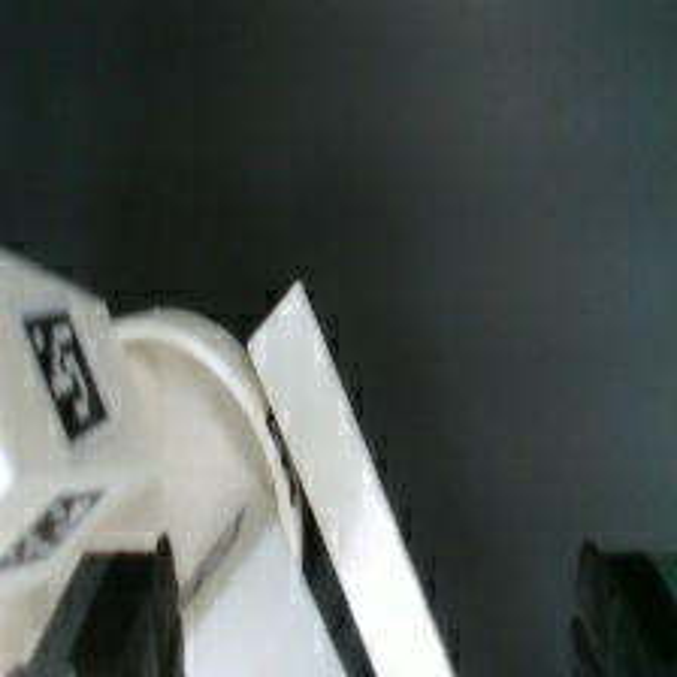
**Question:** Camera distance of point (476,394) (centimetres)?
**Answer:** roughly 19.0 cm

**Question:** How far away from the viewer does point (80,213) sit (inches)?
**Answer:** roughly 7.1 in

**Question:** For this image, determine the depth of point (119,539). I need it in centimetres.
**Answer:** roughly 17.6 cm

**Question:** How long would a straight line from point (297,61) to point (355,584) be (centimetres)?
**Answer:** roughly 11.0 cm

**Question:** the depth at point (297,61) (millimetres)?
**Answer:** roughly 183 mm

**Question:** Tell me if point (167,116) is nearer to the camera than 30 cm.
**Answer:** yes

